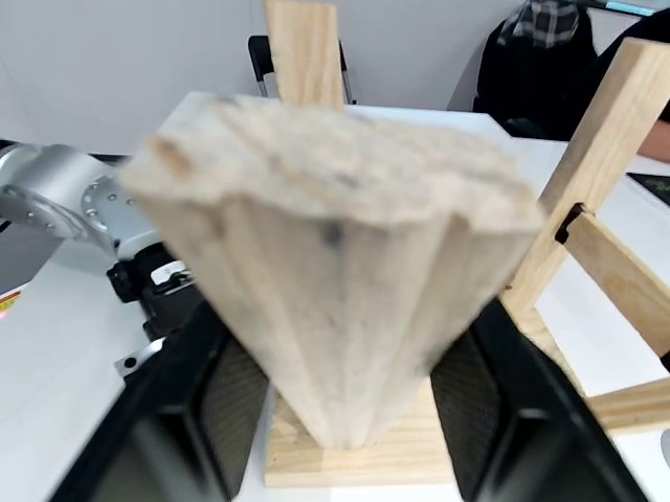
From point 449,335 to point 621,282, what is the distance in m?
0.17

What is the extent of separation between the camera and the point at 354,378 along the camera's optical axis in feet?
0.24

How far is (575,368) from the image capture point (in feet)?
0.85

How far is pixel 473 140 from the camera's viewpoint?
0.07 metres

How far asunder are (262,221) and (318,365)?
35mm

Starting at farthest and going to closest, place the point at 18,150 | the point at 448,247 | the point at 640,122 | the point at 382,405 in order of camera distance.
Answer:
the point at 18,150 → the point at 640,122 → the point at 382,405 → the point at 448,247

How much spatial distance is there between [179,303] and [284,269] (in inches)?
6.79

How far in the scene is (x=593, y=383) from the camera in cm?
25.1

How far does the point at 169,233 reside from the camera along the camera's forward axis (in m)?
0.05

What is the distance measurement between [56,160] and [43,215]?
0.04m

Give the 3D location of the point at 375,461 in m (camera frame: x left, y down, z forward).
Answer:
(-0.022, 0.116, 0.190)

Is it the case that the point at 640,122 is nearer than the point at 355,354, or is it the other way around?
the point at 355,354

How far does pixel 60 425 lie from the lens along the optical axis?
0.689 feet

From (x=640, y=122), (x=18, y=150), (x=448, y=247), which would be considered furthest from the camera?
(x=18, y=150)

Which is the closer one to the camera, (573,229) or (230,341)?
(230,341)

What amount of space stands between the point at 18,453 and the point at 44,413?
0.086 feet

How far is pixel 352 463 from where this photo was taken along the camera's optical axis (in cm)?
18.8

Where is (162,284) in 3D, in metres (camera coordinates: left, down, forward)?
(0.112, 0.011, 0.202)

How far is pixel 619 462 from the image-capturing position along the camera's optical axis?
0.153ft

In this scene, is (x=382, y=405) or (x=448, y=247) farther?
(x=382, y=405)

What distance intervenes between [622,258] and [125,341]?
0.34 metres

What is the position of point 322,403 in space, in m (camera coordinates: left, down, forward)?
(0.004, 0.038, 0.089)

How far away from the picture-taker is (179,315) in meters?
0.20
